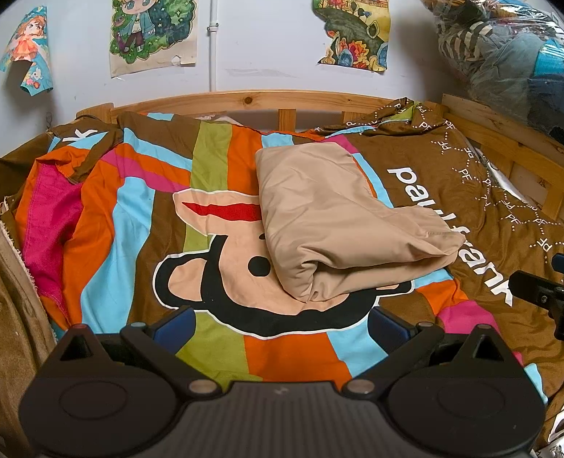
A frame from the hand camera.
the point at (229, 84) camera distance ... 65.9 centimeters.
the point at (100, 281) depth (from camera) ... 22.7 centimeters.
the point at (293, 351) distance from viewpoint ... 24.8 centimeters.
the point at (219, 18) range from camera ... 54.5 centimeters.
point-to-point distance the point at (320, 34)–the point at (293, 351) ... 78.3 centimeters.
distance from camera to the point at (125, 137) ... 40.9 centimeters.
straight-line distance the point at (333, 49) to the point at (100, 281) ... 79.1 centimeters.
